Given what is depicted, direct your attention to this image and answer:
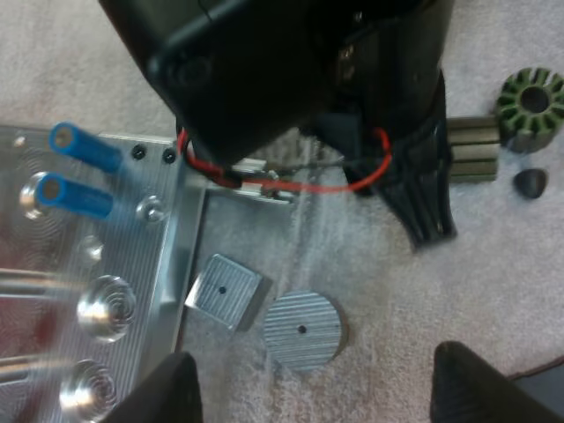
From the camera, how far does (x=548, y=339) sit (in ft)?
1.052

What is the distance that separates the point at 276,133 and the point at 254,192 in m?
0.204

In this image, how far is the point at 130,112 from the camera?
1.379 feet

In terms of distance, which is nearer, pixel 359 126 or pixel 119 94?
pixel 359 126

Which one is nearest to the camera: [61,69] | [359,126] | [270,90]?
[270,90]

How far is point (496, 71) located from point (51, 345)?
1.100 ft

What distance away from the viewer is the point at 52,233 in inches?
13.90

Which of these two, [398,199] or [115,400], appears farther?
[115,400]

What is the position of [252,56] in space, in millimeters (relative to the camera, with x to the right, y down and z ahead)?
(-10, -41, 136)

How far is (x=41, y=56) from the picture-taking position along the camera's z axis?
0.451 m

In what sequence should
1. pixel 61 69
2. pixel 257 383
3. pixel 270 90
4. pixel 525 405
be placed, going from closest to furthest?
pixel 525 405 < pixel 270 90 < pixel 257 383 < pixel 61 69

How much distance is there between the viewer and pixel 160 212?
0.336 meters

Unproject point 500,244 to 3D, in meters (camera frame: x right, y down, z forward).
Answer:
(0.129, 0.014, 0.336)

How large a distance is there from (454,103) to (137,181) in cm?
21.3

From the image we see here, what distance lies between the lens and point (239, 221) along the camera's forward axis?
38.4 centimetres

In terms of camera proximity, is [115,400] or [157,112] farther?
[157,112]

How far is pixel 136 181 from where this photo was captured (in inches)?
13.51

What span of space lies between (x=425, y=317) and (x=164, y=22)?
0.266m

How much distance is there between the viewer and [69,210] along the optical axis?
0.318 m

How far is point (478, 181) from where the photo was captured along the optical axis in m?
0.329

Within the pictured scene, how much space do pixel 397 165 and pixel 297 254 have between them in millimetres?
144

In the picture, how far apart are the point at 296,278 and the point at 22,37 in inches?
12.54

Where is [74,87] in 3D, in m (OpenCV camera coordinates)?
(-0.177, -0.108, 0.438)
